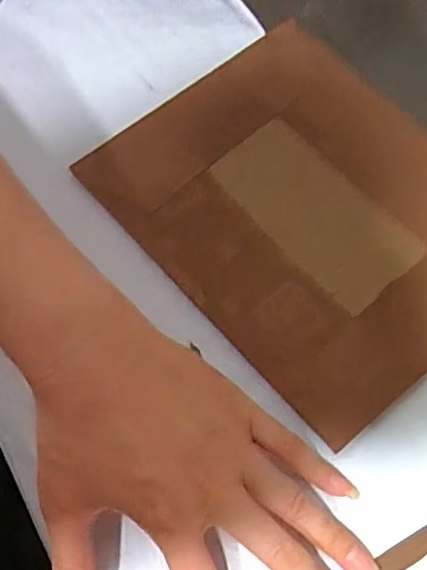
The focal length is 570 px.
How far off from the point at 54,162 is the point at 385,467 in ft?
0.880

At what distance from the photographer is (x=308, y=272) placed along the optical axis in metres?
0.328

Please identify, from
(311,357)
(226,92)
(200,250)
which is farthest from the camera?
(226,92)

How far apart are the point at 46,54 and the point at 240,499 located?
0.321 meters

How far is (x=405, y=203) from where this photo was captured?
344mm

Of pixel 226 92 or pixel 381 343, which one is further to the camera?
pixel 226 92

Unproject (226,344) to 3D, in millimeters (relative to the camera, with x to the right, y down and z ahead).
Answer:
(7, 33, 312)

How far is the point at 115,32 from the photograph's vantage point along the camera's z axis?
41.0 cm

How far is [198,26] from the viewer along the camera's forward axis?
41.7 centimetres

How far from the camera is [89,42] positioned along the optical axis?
0.406 m

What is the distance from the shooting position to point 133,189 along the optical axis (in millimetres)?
356

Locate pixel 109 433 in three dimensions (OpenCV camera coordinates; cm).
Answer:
(-4.4, 6.3, 23.5)

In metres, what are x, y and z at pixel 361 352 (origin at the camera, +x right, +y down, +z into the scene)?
(0.080, 0.037, 0.306)

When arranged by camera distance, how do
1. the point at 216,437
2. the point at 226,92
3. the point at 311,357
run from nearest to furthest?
1. the point at 216,437
2. the point at 311,357
3. the point at 226,92

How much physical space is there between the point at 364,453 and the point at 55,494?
0.499 feet

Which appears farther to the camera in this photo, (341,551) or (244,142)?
(244,142)

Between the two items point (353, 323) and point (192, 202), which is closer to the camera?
point (353, 323)

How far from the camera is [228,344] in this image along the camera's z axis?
0.312m

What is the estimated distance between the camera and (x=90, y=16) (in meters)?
0.414

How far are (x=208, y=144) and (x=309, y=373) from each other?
156 mm

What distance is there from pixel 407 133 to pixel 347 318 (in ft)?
0.443

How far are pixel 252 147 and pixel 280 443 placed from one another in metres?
0.190

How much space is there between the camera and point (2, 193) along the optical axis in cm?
24.2
